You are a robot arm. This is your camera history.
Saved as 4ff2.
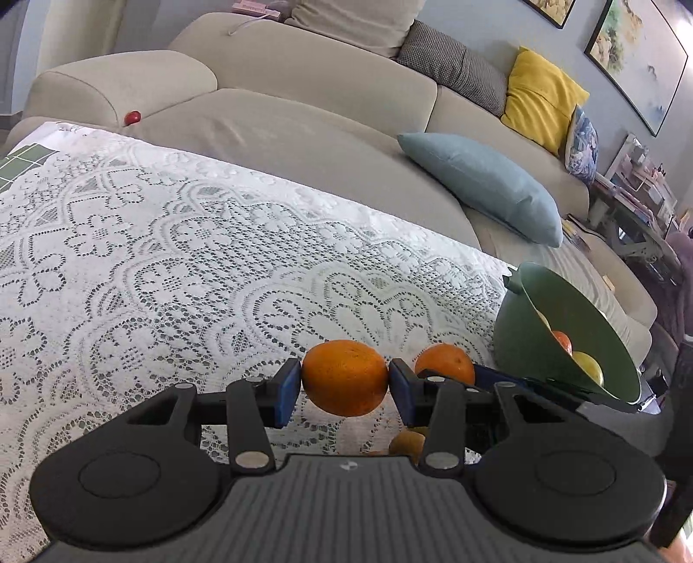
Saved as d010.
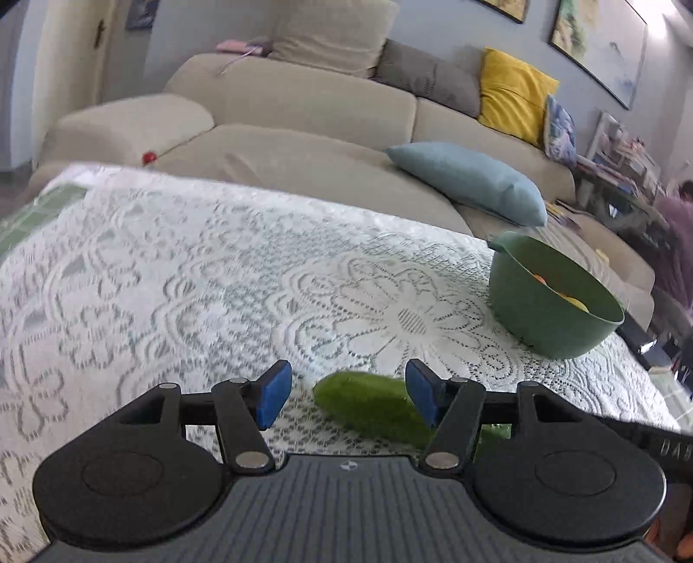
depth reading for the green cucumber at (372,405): 18.4 centimeters
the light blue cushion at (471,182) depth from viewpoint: 74.1 centimeters
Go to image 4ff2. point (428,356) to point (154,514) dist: 20.7 centimeters
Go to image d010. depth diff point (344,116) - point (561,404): 102.0 centimeters
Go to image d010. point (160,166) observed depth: 53.9 centimeters
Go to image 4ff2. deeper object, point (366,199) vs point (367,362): point (366,199)
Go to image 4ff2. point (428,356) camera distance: 22.4 centimeters
